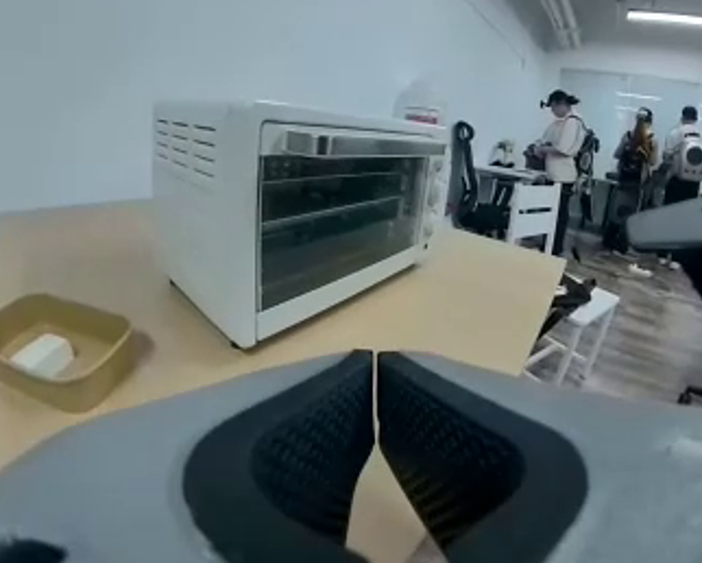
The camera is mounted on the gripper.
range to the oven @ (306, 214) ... 15 in.
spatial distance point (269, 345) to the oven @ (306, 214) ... 6 in.
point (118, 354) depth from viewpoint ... 12 in.
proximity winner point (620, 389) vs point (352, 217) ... Point (352, 217).
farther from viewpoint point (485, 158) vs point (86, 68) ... Point (485, 158).
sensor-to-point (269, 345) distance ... 16 in.
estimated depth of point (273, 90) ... 46 in.
